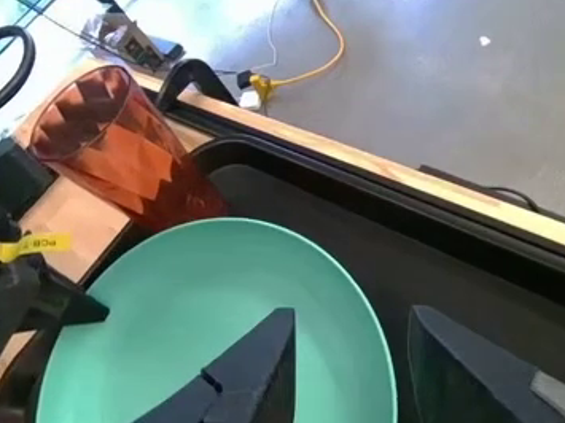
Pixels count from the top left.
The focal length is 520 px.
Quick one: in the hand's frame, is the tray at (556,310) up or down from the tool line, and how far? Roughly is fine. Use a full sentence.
The up/down move of the end effector in its own frame that lines it up with the tray at (556,310) is 0.10 meters down.
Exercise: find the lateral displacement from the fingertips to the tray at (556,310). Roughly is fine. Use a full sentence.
Measured left/right from the fingertips, the tray at (556,310) sits 0.15 meters to the right.
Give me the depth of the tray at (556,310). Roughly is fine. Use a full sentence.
The range from the camera to the tray at (556,310) is 0.32 meters.
